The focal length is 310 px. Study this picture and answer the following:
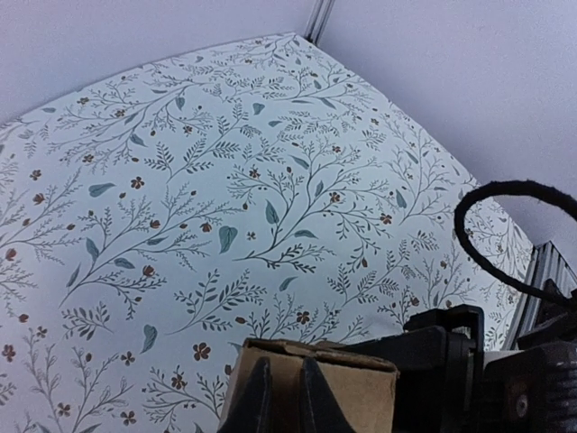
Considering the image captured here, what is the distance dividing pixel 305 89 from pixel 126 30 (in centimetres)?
32.0

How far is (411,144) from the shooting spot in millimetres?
508

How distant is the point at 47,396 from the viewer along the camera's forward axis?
0.601 feet

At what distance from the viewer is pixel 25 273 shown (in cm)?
23.4

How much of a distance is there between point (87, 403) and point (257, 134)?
0.38 meters

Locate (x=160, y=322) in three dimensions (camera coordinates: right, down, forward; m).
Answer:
(-0.115, 0.102, 0.256)

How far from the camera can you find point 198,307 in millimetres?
274

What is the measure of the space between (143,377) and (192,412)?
0.172ft

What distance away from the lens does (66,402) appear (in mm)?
187

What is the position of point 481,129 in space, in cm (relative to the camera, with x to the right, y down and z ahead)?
(39.3, -16.5, 51.6)

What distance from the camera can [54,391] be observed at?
0.619 ft

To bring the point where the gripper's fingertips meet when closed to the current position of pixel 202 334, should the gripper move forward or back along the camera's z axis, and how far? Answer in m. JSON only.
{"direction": "forward", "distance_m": 0.168}

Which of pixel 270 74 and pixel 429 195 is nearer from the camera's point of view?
pixel 429 195

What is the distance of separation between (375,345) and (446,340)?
0.111ft

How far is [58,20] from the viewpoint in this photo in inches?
11.08

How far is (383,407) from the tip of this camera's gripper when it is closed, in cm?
4.2

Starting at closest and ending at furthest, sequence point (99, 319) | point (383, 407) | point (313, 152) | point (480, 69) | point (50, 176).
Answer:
1. point (383, 407)
2. point (99, 319)
3. point (50, 176)
4. point (313, 152)
5. point (480, 69)

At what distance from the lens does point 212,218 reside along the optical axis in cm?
32.9

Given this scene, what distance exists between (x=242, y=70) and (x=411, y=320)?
0.48m

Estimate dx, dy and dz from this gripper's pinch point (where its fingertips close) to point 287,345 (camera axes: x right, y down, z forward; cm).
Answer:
(0.0, -0.4, 1.1)

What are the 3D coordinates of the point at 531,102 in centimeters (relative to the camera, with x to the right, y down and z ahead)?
(44.9, -20.0, 41.4)

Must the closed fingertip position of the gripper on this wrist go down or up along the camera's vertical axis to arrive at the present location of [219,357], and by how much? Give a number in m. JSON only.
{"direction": "down", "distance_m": 0.079}

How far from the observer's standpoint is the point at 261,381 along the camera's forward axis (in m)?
0.08

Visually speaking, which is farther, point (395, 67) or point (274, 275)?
point (395, 67)

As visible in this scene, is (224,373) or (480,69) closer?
(224,373)

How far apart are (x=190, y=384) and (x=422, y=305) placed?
271 millimetres

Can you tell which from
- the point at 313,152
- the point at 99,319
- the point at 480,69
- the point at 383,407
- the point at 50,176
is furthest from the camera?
the point at 480,69
